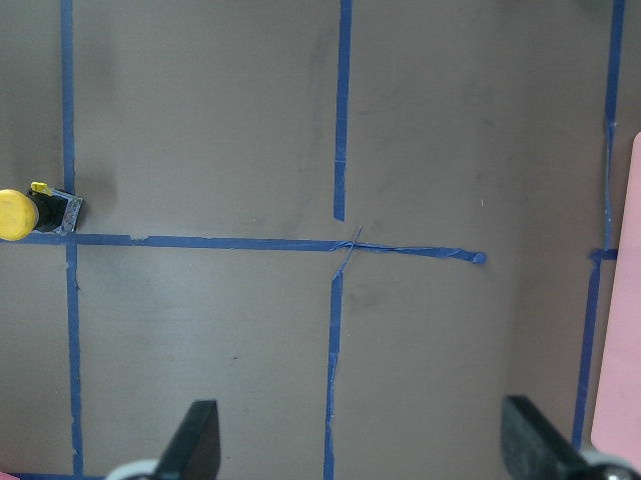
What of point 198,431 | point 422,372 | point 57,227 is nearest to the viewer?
point 198,431

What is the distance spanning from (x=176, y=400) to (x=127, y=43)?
12.77 inches

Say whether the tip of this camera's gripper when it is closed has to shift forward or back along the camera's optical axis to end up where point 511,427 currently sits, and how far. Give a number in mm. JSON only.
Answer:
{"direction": "back", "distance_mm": 23}

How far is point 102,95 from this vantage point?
40.5cm

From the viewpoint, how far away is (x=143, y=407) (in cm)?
43.8

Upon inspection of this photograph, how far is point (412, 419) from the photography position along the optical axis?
43.8 centimetres

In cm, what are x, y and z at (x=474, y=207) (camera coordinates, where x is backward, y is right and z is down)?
(-41.5, 13.6, -3.1)

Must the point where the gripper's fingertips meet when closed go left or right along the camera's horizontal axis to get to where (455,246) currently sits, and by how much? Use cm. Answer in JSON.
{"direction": "right", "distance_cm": 10.8}

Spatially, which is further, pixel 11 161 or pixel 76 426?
pixel 76 426

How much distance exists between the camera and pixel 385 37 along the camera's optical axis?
1.309ft

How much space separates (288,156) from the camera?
0.411 metres

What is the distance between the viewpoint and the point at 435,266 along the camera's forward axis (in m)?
0.422

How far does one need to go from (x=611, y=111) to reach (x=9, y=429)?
2.055 feet

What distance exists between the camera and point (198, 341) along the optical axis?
430mm

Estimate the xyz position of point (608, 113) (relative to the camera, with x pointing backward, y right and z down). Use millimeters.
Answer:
(-405, 251, -112)

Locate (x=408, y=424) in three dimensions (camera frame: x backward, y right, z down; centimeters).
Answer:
(-43.9, 8.2, 17.3)

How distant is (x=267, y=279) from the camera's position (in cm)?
42.3

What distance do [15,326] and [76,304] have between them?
0.063m

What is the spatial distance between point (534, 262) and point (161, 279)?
33.8 cm

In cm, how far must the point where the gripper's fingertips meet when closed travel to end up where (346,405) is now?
29.3

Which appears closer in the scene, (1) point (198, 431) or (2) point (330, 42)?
(1) point (198, 431)

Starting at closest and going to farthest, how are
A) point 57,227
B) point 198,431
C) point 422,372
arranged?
point 198,431 → point 57,227 → point 422,372

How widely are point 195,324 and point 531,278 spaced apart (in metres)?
0.309

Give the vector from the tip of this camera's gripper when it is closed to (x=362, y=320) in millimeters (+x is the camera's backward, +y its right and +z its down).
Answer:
(-267, 25, 15)

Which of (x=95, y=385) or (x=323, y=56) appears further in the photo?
(x=95, y=385)

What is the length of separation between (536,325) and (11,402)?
1.631 feet

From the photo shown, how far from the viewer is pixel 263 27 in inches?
15.67
